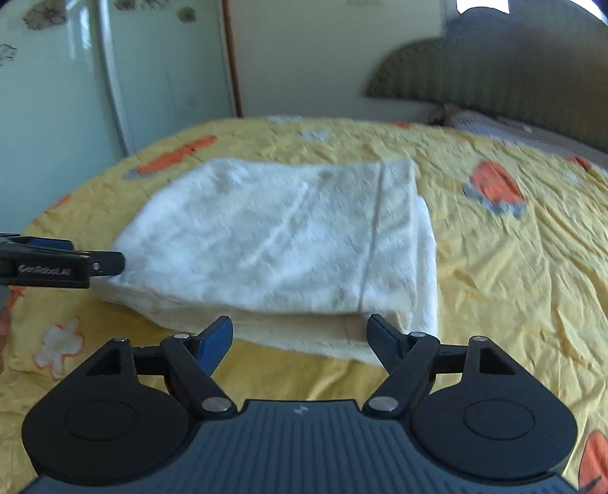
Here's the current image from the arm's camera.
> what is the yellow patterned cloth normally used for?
it's used to cover a bed.
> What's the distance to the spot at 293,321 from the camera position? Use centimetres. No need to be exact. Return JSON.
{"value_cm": 16}
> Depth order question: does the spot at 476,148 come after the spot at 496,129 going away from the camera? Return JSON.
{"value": false}
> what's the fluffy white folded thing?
a folded towel
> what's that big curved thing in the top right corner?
a bed headboard
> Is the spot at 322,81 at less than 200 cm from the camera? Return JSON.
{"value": true}
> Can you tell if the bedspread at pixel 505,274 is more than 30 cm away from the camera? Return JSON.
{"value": false}
